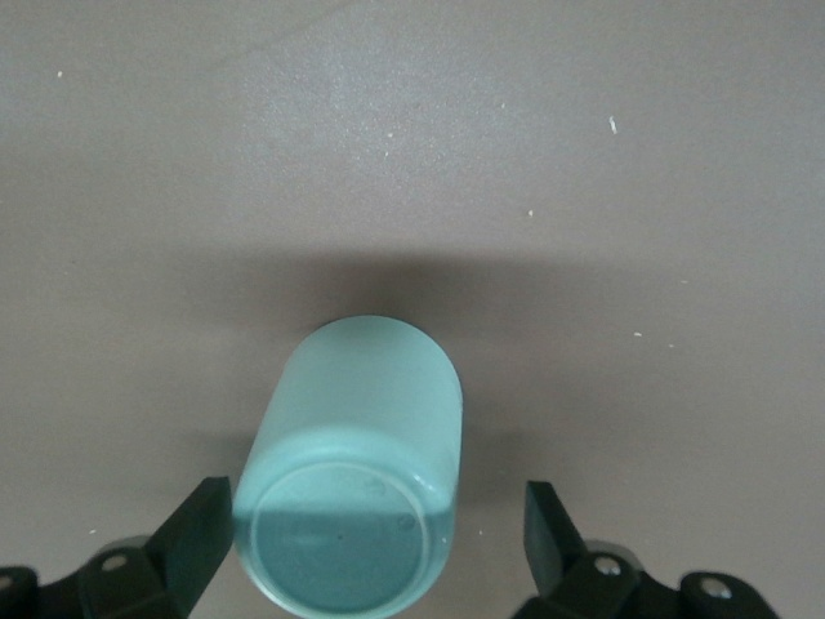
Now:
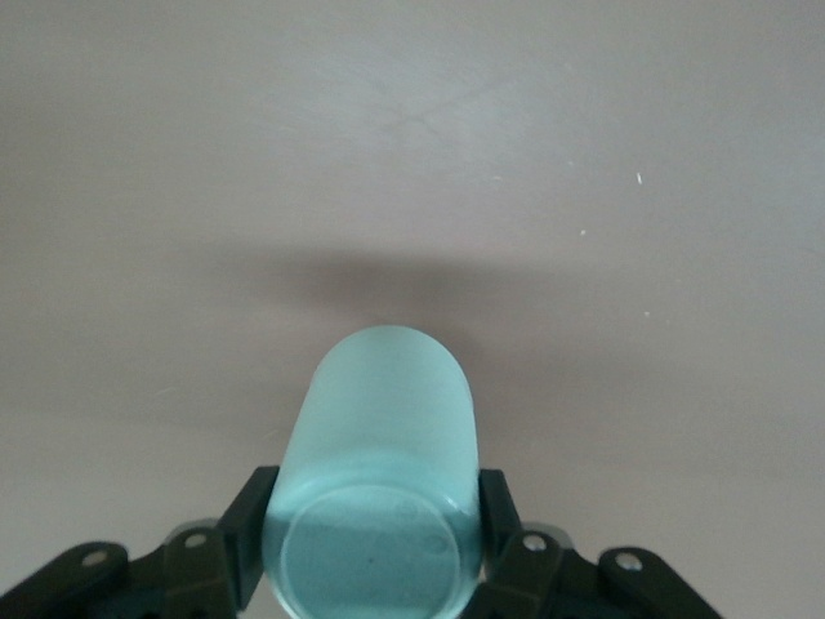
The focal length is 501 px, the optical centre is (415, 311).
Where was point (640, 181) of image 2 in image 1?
[614, 129]
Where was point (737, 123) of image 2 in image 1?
[764, 29]
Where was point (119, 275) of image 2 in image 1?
out of view
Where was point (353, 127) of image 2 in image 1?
[159, 66]
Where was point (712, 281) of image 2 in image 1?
[734, 282]
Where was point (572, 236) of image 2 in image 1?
[513, 222]
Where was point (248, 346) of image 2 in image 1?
[41, 406]
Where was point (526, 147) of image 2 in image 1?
[430, 85]
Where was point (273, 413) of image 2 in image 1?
[91, 502]
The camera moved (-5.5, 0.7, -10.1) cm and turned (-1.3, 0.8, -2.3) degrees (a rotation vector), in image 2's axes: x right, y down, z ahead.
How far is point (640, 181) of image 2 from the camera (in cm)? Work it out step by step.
Match in image 1: (614, 129)
Lens distortion: small
Corrected for the turn = (614, 129) rotated by (1.3, -0.8, 2.3) degrees = (615, 125)
Disparity in y = 125 − 181 = -56 px
Pixels from centre = 125 − 311 = -186 px
Depth = (focal length × move down − pixels from centre × move ahead) ÷ disparity = (501 × 0.7 − (-186) × (-10.1)) ÷ (-56) = (350.7 − 1878.6) ÷ (-56) = -1527.9 ÷ (-56) = 27.3 cm
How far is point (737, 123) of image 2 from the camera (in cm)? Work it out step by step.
Match in image 1: (764, 29)
Lens distortion: small
Corrected for the turn = (764, 29) rotated by (1.3, -0.8, 2.3) degrees = (769, 31)
Disparity in y = 31 − 123 = -92 px
Pixels from centre = 31 − 311 = -280 px
Depth = (focal length × move down − pixels from centre × move ahead) ÷ disparity = (501 × 0.7 − (-280) × (-10.1)) ÷ (-92) = (350.7 − 2828) ÷ (-92) = -2477.3 ÷ (-92) = 26.9 cm
